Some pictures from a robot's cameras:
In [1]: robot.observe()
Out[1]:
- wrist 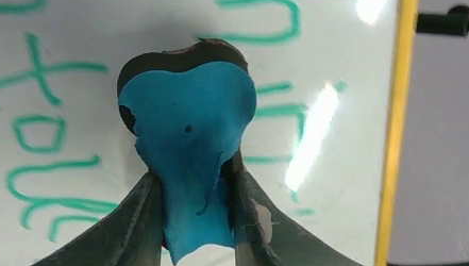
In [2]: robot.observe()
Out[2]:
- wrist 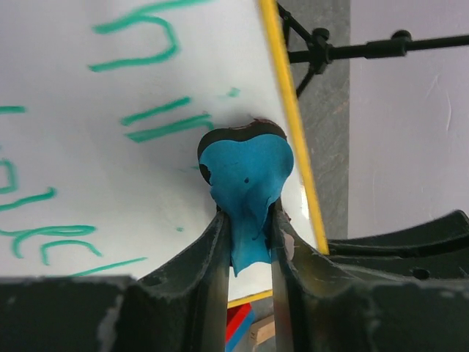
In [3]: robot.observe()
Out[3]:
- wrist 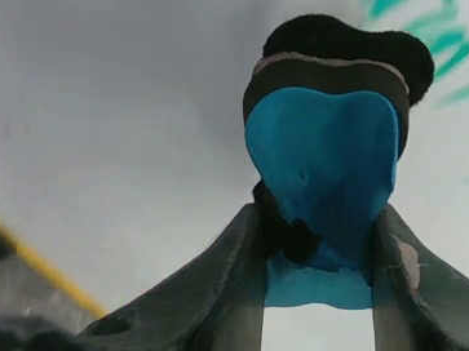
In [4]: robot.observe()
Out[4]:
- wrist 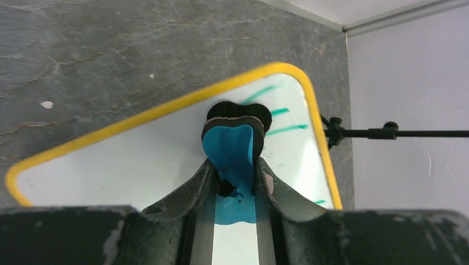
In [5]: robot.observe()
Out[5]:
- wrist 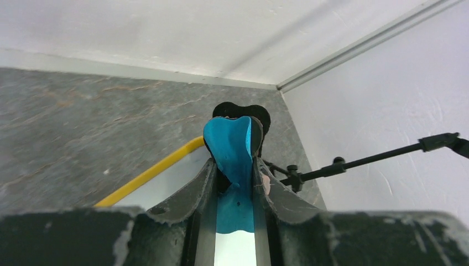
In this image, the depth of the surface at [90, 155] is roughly 26 cm.
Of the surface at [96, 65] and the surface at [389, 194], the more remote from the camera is the surface at [389, 194].
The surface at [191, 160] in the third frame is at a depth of 21 cm.
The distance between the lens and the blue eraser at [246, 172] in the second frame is 13 cm.
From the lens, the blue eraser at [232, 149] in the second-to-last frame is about 13 cm away.
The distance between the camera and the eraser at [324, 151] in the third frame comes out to 12 cm.
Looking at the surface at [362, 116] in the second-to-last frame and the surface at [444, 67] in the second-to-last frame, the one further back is the surface at [362, 116] in the second-to-last frame.
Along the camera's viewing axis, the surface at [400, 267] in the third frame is 10 cm out.
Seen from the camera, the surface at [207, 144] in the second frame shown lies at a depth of 13 cm.
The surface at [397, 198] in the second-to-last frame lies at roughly 62 cm from the camera.
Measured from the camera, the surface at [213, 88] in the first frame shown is 12 cm away.
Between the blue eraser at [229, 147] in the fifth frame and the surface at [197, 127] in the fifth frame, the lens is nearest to the blue eraser at [229, 147] in the fifth frame.
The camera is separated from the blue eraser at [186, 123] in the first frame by 13 cm.
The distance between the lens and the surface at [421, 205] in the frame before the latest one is 59 cm.
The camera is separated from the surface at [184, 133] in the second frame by 14 cm.
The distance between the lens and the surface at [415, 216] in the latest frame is 3 cm.
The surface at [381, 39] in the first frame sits 17 cm from the camera.
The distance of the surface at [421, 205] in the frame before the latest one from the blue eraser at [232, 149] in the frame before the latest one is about 67 cm.
